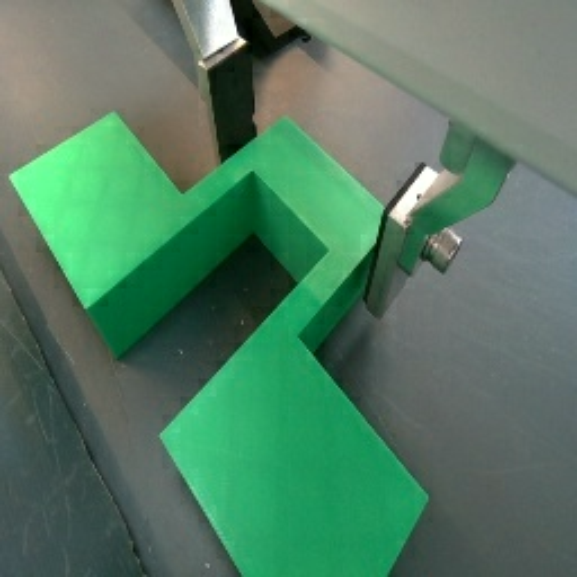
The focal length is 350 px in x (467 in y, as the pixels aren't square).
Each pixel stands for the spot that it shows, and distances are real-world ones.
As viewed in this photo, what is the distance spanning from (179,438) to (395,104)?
0.190 m

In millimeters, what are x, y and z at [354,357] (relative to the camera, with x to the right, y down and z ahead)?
(30, 21, 143)

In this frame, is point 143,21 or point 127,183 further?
point 143,21

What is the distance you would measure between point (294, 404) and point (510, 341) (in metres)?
0.106

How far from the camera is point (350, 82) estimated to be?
0.220 m

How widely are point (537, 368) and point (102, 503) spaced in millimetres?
168

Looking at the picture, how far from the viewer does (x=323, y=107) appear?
8.21 inches

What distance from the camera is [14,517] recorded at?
95mm

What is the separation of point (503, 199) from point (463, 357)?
3.19 inches

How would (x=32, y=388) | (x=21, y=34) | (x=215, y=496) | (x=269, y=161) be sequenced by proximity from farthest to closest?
(x=21, y=34), (x=269, y=161), (x=32, y=388), (x=215, y=496)

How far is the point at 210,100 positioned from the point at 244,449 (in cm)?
10.3

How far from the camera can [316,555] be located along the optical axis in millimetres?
88

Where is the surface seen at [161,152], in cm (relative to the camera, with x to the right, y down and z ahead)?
(-6.4, -5.4, 18.6)

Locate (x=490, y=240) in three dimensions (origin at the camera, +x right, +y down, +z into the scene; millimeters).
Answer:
(103, -18, 173)

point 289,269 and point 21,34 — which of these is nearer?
point 289,269

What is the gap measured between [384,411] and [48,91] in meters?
0.223

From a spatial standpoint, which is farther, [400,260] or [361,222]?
[361,222]

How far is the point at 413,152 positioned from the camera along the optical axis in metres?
0.196

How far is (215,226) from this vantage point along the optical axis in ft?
0.467

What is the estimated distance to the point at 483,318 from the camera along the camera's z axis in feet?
0.505

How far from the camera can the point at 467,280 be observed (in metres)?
0.162

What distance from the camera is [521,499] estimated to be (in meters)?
0.123

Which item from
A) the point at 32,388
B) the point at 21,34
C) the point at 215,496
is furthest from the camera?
the point at 21,34
